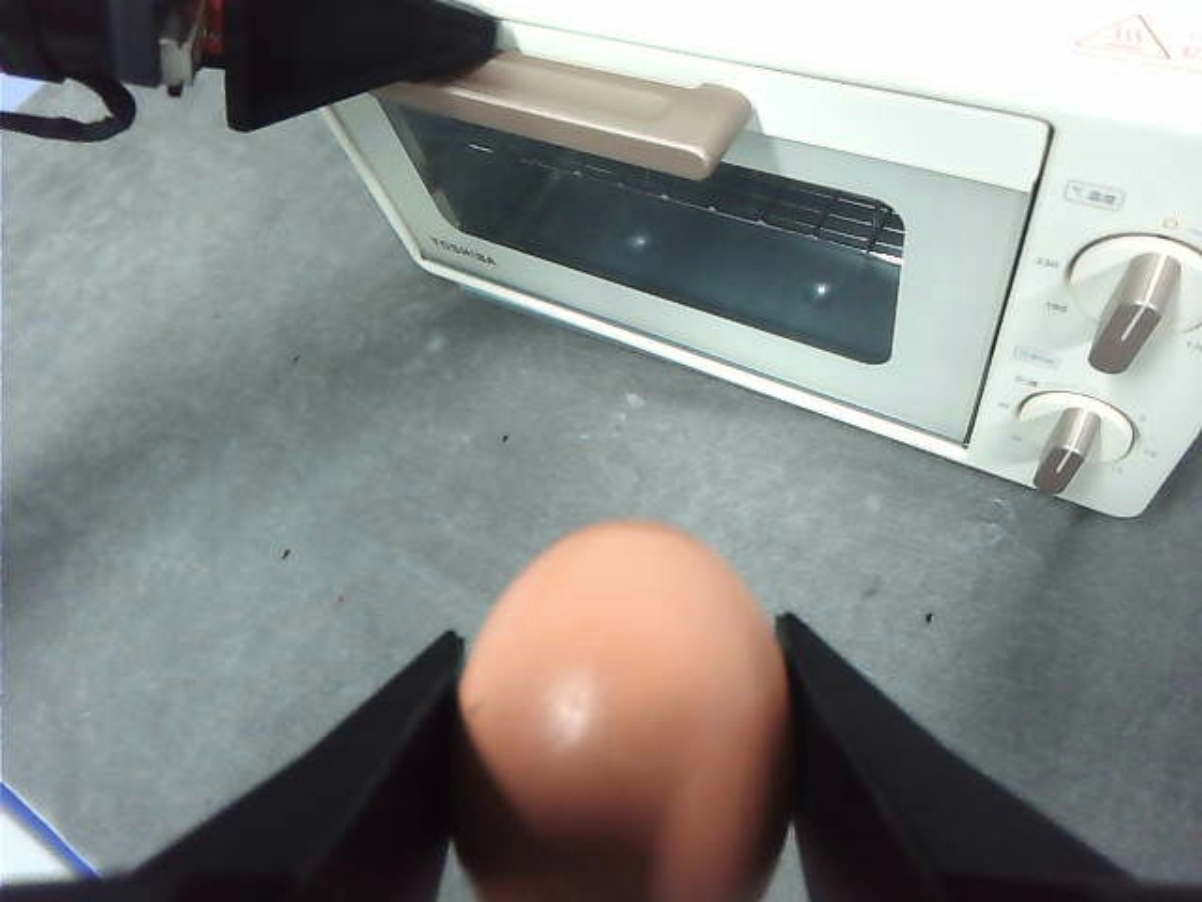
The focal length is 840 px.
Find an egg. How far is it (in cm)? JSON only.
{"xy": [624, 686], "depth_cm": 8.8}
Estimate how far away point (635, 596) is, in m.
0.10
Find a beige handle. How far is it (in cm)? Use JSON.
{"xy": [669, 130], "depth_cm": 24.1}
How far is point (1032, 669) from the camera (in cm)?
32.8
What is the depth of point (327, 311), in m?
0.51
